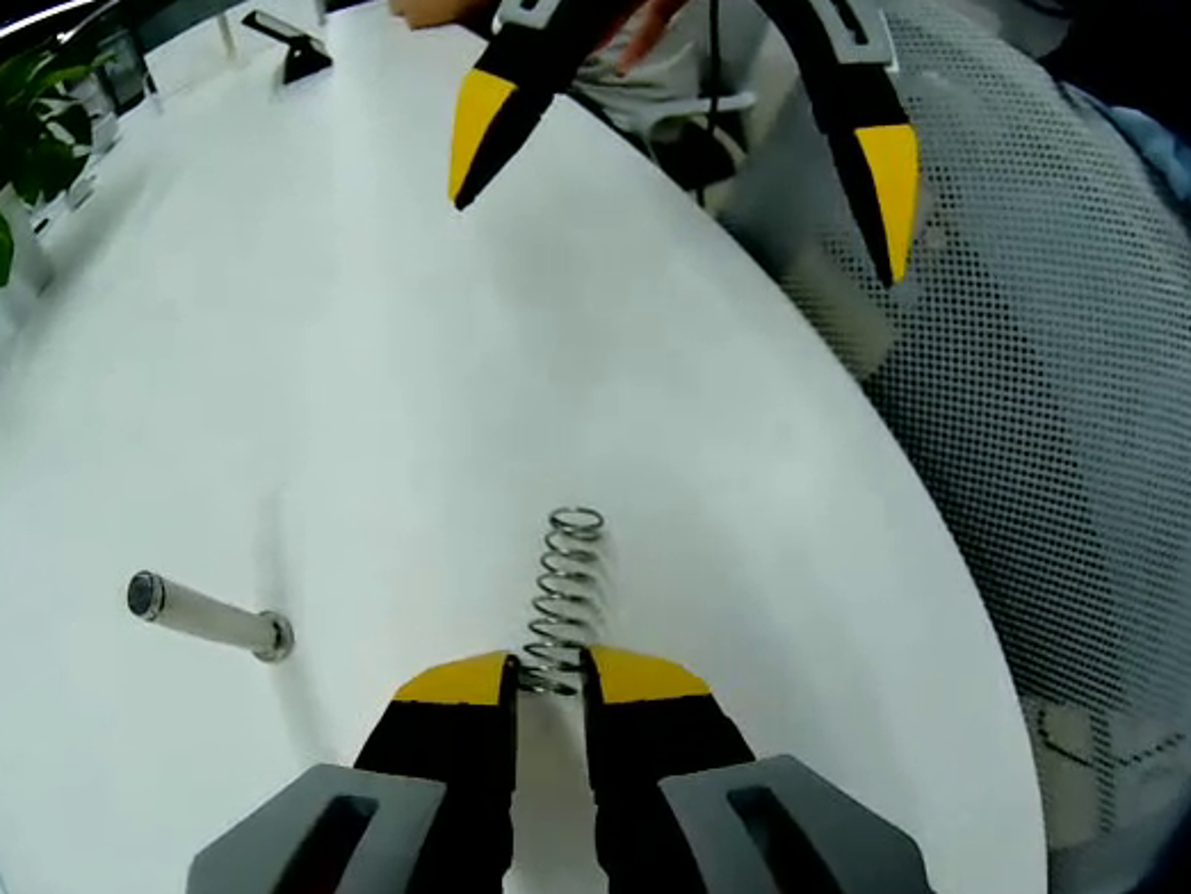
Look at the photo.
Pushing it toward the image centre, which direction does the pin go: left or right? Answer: right
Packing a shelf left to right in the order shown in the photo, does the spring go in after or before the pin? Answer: after
